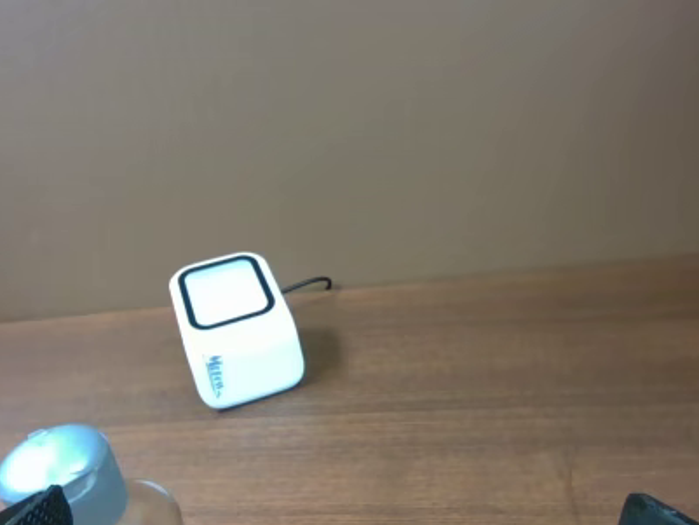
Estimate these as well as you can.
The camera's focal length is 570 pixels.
nearer item, the silver cap seen at 63,456 vs the white scanner seen at 237,330 = silver cap
width of the white scanner seen at 237,330 in scene (mm) = 88
range the silver cap seen at 63,456 to the white scanner seen at 237,330 (mm) = 293
